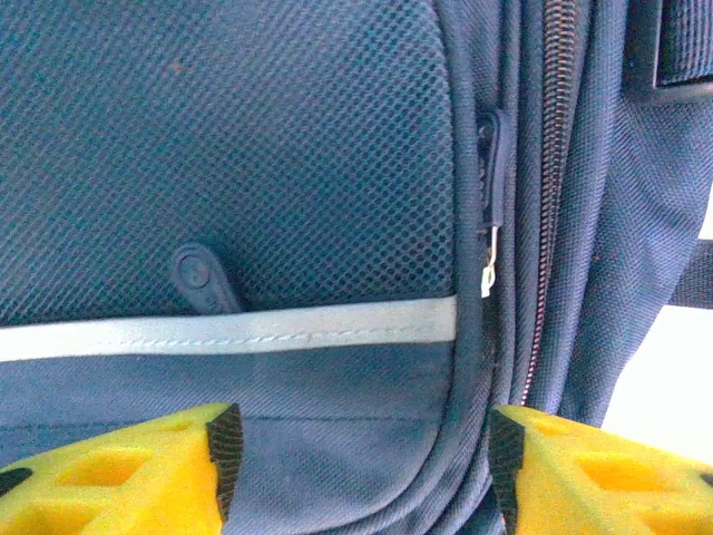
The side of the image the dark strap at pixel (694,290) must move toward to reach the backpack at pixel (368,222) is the left.
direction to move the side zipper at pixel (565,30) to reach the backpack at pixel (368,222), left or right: left
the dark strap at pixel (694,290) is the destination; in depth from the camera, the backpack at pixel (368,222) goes farther
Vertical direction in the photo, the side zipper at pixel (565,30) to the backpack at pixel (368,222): down.
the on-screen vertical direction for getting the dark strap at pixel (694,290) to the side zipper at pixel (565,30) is up
